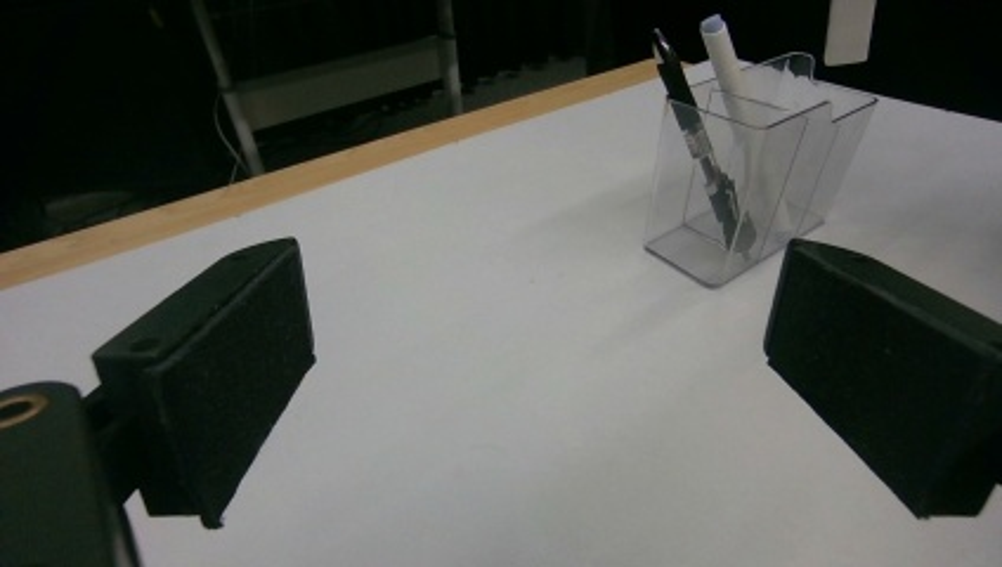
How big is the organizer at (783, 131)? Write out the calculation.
True size ~ 16.3 cm
Edges: (693, 276), (795, 52)
Apparent size = sqrt((795 - 693)**2 + (276 - 52)**2) = 246 px
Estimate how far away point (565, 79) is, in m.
2.596
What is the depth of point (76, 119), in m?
1.533
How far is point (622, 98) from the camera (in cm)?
55.9
